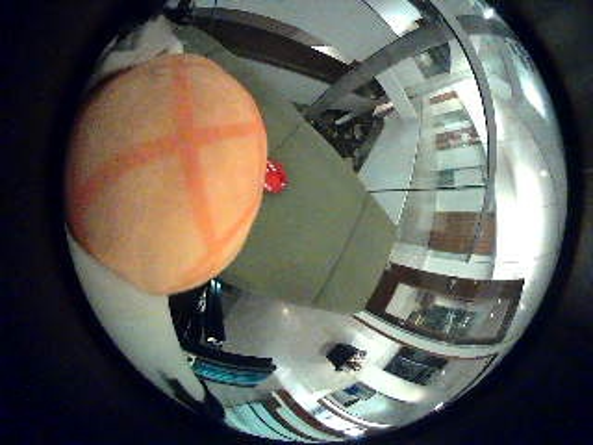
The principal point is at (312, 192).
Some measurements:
**Camera-to-point (269, 134) range?**
1.7 feet

**Say whether point (299, 65) sits closer to the lens than point (228, 290) does. Answer yes or no.**
no

**Does point (390, 102) or point (401, 284) sit farther from the camera?**
point (390, 102)

**Find the distance between point (373, 67) and the camera.**
9.7 feet

**Guess how far point (297, 234) is from the lens.**
1.8 feet

